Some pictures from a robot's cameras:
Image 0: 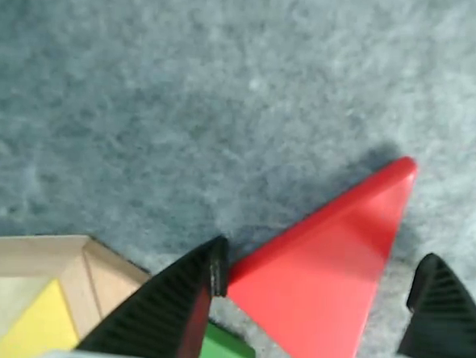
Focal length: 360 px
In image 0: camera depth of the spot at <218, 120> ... 9.9 cm
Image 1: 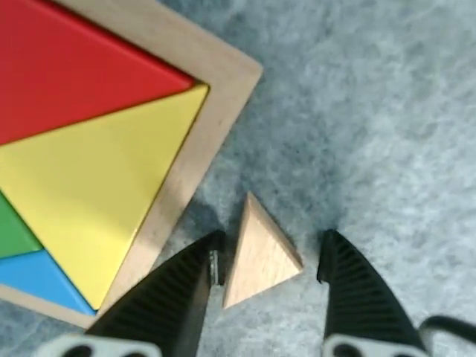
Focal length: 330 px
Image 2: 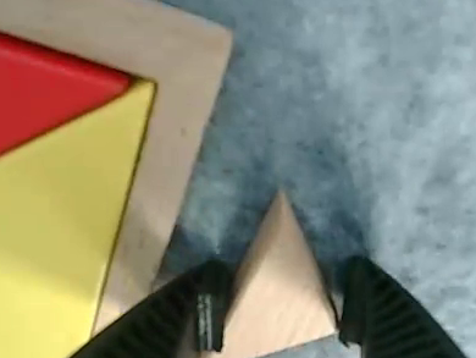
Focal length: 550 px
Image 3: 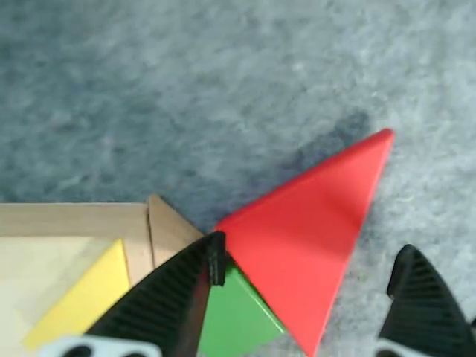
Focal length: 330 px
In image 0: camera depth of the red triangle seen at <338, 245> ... 10.7 cm
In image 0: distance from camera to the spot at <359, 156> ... 10.2 cm
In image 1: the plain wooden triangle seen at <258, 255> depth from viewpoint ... 11.3 cm
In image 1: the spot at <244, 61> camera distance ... 8.1 cm
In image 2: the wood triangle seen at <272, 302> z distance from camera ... 11.1 cm
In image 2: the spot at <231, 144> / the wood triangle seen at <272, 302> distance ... 3.3 cm
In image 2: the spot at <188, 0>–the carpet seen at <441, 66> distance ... 4.4 cm
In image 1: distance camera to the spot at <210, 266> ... 11.0 cm
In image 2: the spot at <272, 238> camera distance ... 10.6 cm
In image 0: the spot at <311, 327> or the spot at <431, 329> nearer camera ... the spot at <431, 329>
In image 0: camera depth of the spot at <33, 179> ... 10.9 cm
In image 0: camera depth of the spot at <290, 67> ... 9.2 cm
